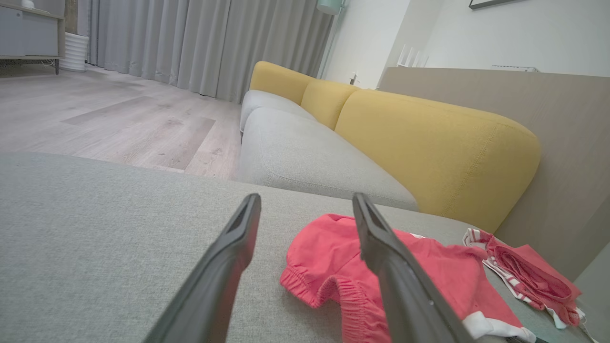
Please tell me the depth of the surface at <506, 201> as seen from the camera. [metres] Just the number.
0.761
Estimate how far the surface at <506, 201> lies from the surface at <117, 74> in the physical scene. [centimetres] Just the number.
380.4
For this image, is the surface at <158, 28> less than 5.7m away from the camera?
yes
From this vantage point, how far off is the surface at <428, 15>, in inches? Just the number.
65.9
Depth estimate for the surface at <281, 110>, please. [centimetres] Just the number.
150.4
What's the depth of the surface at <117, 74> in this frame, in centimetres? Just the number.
273.8
